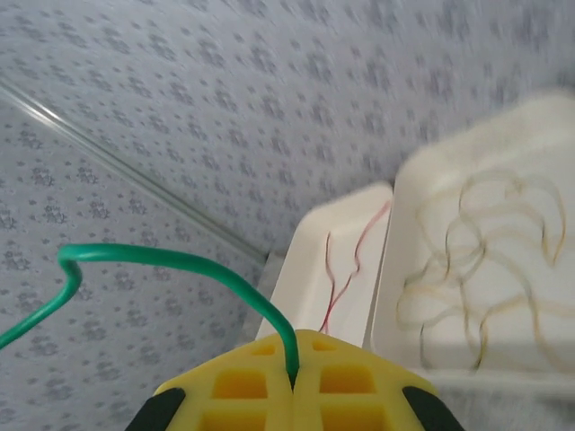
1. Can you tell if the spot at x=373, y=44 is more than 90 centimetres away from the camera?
No.
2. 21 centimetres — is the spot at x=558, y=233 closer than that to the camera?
No.
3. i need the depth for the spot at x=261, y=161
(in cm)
71.8
